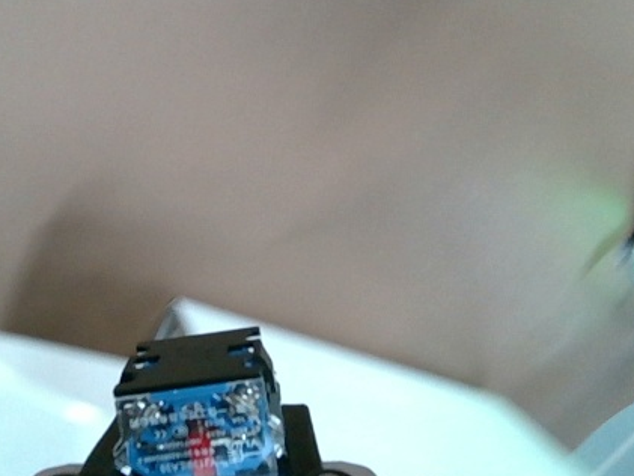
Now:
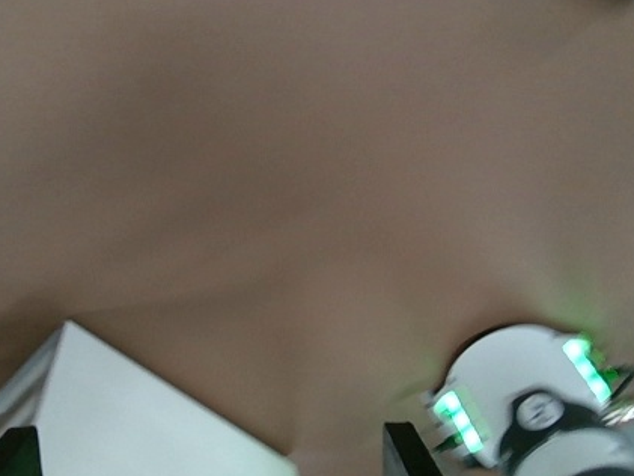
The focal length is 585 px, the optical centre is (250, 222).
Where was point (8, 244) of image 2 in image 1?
[64, 207]
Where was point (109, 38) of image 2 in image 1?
out of view
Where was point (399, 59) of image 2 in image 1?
out of view
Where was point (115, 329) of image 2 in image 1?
[246, 288]
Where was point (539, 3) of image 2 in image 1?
out of view
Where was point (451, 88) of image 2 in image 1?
out of view
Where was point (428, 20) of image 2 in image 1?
out of view
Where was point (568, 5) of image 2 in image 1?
out of view
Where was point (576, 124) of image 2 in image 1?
out of view
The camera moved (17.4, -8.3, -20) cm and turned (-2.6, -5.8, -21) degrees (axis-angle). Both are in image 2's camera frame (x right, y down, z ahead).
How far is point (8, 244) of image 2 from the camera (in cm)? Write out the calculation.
Same point in image 1: (64, 207)
Lens distortion: small
With the camera's turn undone = (64, 207) rotated by (2.6, 5.8, 21) degrees = (147, 128)
Shift in x = 147 - 8 = 139 px
Pixels from centre = 147 - 250 = -103 px
Depth = (focal length * move right - pixels from centre * move ahead) / shift = (585 * 17.4 - (-103) * (-20)) / 139 = (10179 - 2060) / 139 = 8119 / 139 = 58.4 cm
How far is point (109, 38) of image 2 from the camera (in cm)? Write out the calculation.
Same point in image 1: out of view, so can't triangulate
Depth ~ 49.0 cm
